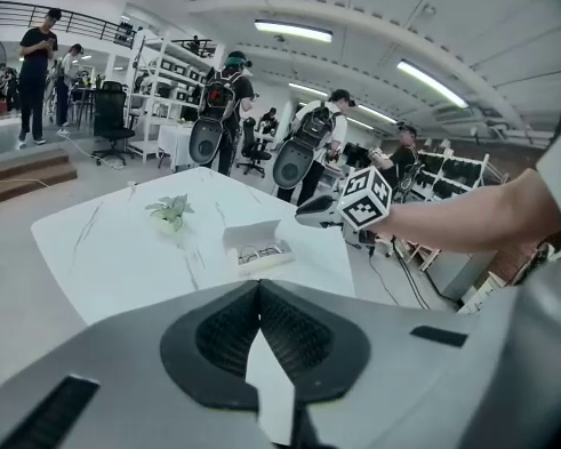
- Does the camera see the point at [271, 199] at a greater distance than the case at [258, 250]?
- yes
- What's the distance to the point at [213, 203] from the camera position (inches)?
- 20.7 inches
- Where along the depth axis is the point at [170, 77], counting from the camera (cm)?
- 179.9 centimetres
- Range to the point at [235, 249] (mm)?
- 381 millimetres
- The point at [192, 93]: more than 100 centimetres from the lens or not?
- yes
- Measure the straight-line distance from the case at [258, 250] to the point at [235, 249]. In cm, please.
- 6.3 centimetres
